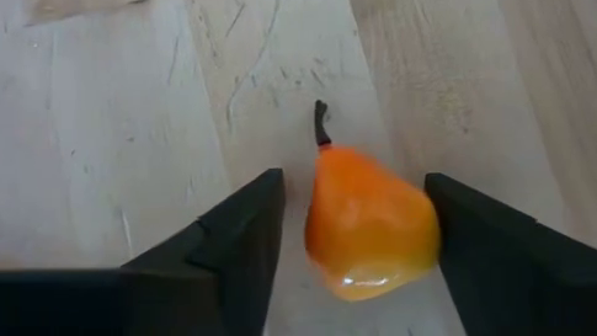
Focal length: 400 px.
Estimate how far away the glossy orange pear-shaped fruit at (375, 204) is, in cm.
9.0
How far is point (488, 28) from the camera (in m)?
0.119
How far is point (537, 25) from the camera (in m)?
0.120
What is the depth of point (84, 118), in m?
0.108
